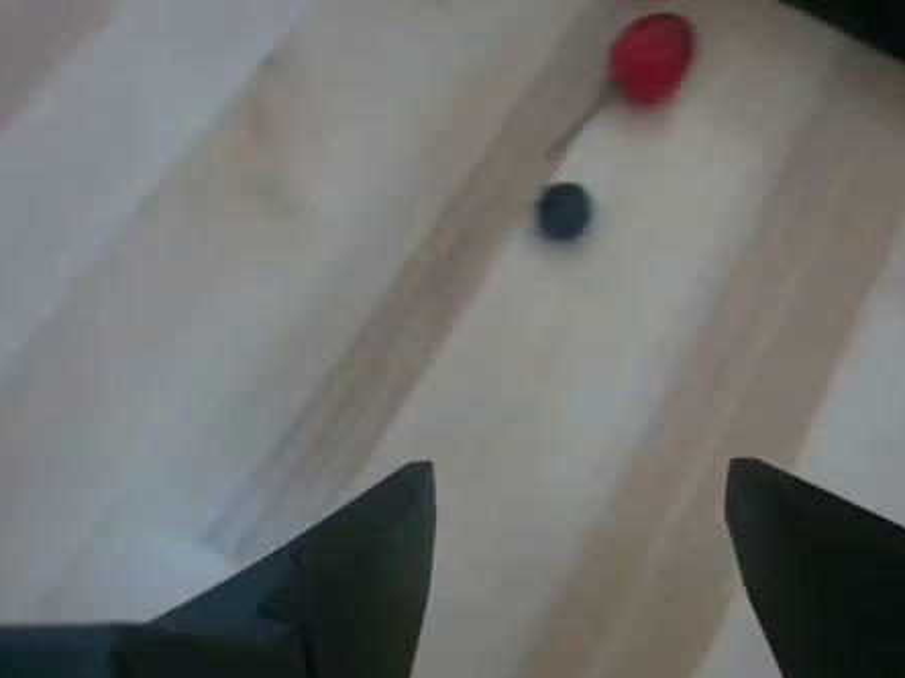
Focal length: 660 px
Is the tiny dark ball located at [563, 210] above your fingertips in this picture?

yes

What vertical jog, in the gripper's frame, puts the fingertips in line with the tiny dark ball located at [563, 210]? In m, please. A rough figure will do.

up by 0.03 m

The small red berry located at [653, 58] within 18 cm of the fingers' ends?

yes

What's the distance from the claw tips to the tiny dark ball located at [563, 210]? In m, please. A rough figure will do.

~0.09 m

